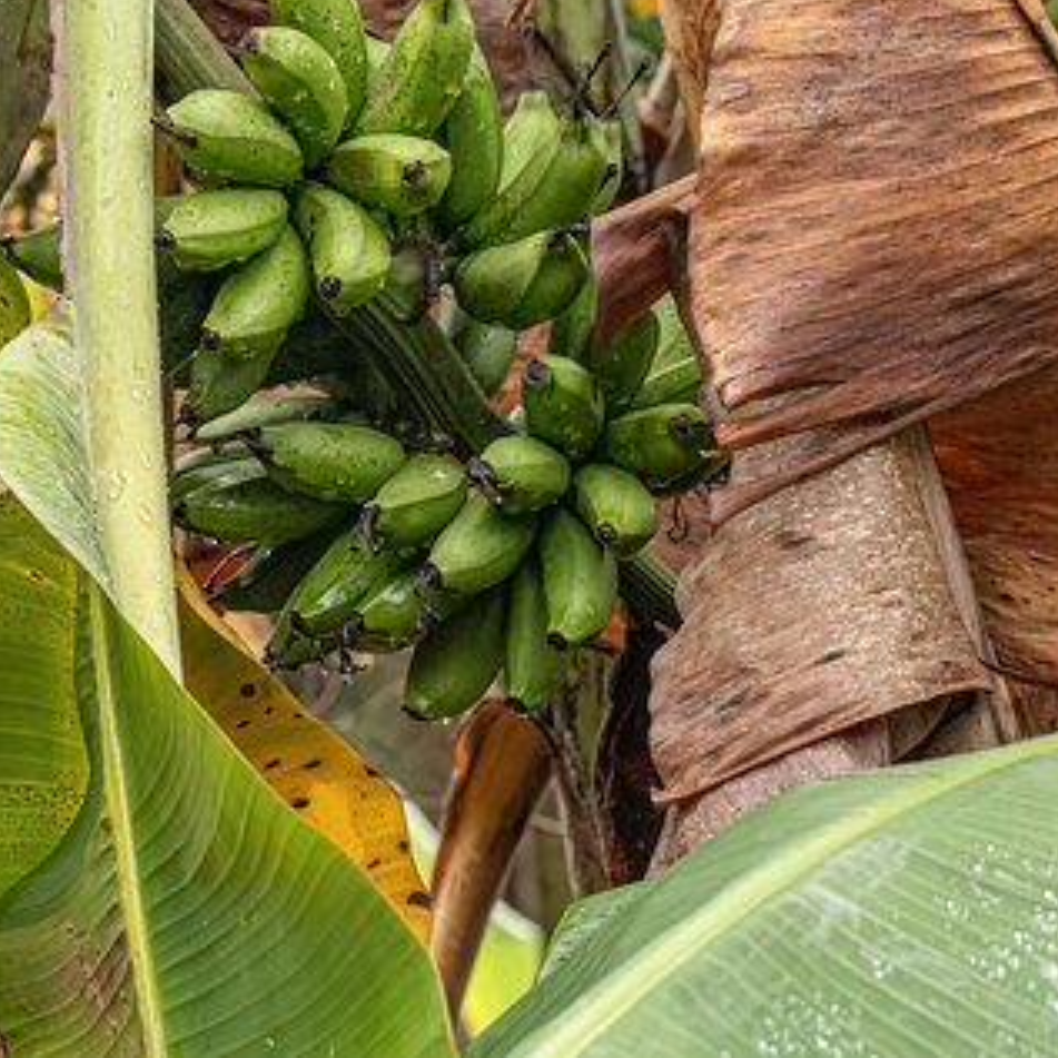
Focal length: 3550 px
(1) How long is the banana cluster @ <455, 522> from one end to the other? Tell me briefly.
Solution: around 0.29 m
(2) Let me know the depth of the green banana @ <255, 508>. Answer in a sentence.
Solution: That's 2.08 m.
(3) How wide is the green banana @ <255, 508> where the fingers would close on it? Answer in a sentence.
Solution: That'd be about 0.04 m.
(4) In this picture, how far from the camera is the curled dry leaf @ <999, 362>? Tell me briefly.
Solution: Estimated at 1.97 m.
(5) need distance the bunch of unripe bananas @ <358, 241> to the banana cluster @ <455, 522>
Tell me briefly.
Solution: Around 0.18 m, point to point.
